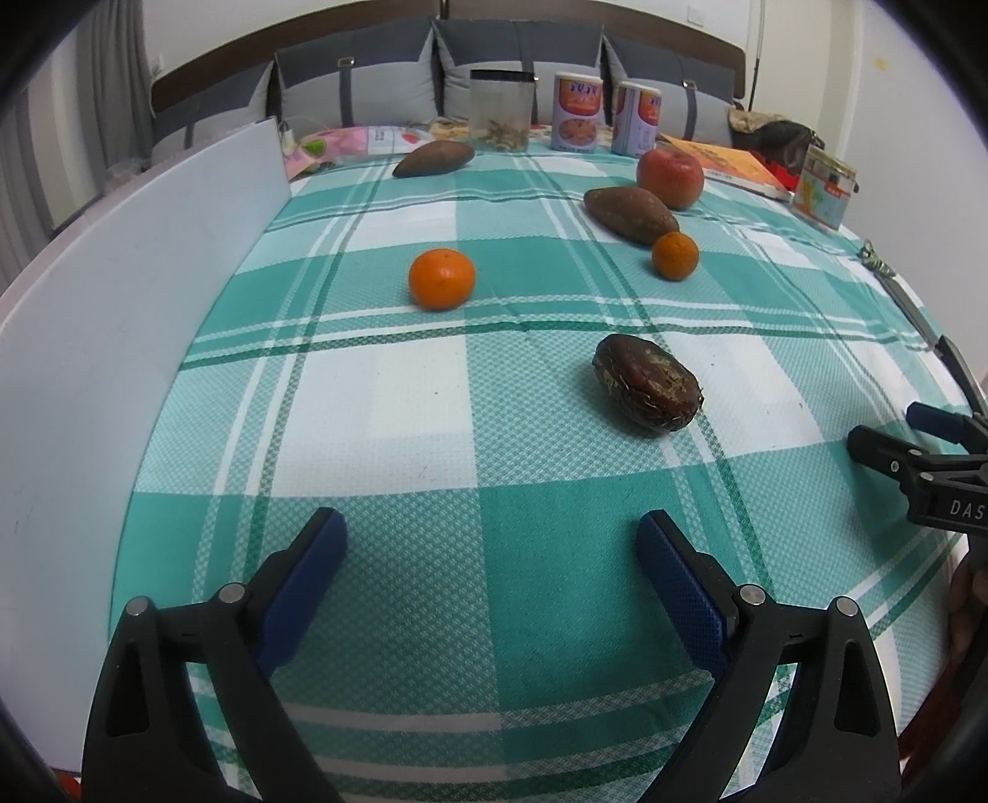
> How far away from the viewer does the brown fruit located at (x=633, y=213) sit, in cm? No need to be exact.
22 cm
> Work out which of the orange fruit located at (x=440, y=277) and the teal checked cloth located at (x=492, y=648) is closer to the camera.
The teal checked cloth
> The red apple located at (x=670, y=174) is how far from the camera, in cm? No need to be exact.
27 cm
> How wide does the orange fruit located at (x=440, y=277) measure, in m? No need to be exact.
0.03 m
